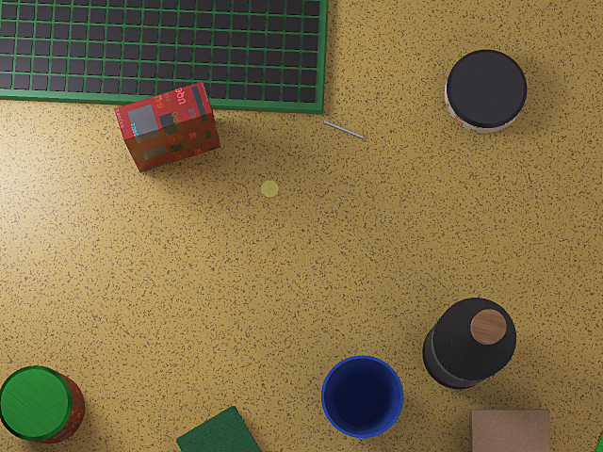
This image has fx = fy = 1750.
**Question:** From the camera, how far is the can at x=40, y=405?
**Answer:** 1.71 m.

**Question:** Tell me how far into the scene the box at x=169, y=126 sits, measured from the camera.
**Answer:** 1.69 m.

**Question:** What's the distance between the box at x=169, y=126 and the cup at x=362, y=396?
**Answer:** 0.36 m.

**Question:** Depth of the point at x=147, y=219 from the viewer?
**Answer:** 1.85 m.

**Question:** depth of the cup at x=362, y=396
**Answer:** 1.82 m.

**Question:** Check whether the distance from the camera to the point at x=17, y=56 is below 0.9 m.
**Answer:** No.

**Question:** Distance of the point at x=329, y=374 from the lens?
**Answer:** 1.73 m.

